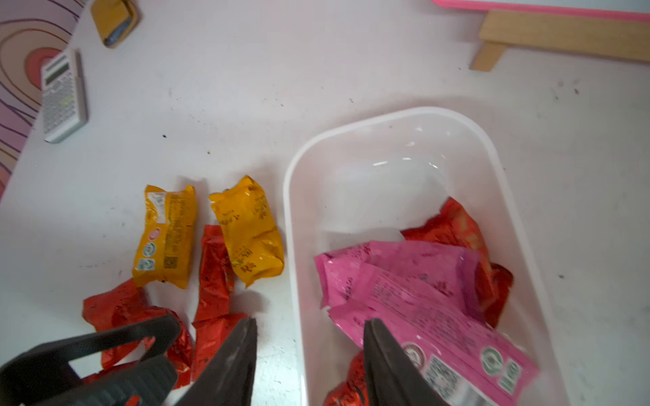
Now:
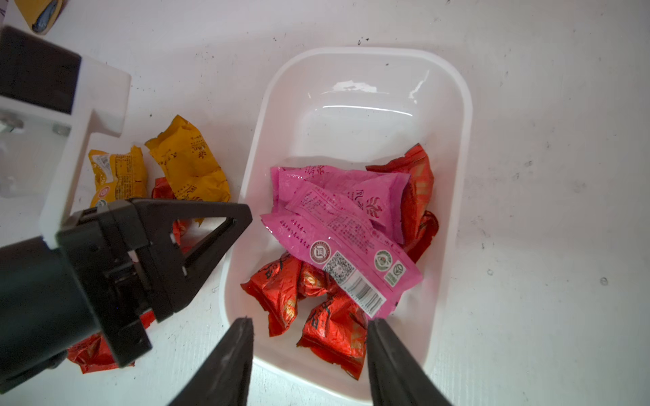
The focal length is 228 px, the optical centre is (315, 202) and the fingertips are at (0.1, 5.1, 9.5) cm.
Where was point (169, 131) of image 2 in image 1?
[235, 189]
